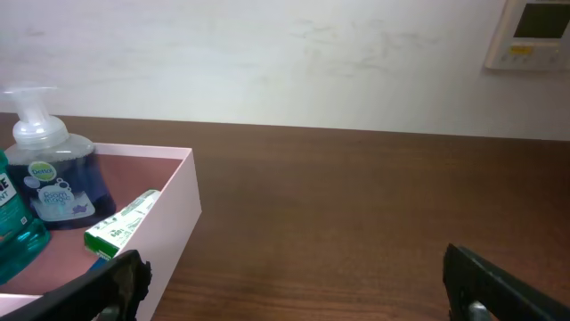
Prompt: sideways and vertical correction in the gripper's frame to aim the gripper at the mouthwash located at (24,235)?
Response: Left by 261 millimeters, then down by 118 millimeters.

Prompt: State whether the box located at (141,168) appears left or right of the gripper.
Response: left

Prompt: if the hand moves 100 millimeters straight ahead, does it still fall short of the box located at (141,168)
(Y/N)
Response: Y.

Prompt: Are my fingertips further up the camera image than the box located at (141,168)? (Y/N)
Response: N.

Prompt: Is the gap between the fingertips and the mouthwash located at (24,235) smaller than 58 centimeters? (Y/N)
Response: Y.

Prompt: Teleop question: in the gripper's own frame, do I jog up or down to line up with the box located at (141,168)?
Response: Down.

